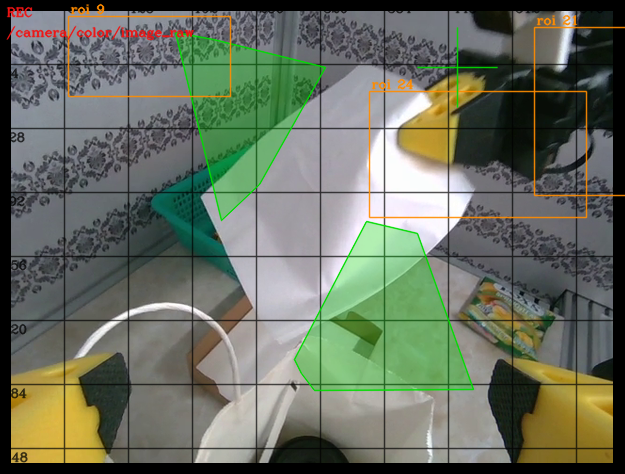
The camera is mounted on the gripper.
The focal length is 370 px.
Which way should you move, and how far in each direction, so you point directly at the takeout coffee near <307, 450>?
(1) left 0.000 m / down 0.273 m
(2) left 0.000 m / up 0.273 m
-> 1
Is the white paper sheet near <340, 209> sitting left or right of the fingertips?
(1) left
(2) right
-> 2
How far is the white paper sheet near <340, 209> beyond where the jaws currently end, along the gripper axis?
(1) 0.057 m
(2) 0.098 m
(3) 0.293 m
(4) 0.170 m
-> 4
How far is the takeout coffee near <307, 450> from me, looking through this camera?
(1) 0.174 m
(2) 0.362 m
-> 2
